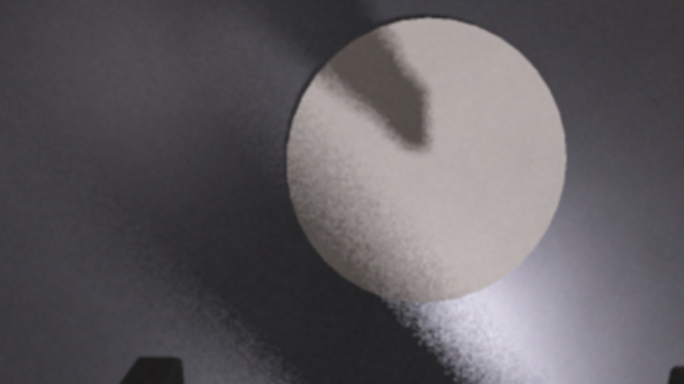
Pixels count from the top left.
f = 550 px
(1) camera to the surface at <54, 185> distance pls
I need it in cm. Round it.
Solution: 18 centimetres.
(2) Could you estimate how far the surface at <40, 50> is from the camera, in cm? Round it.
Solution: 18 centimetres.
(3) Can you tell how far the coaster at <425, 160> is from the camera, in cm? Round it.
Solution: 18 centimetres.
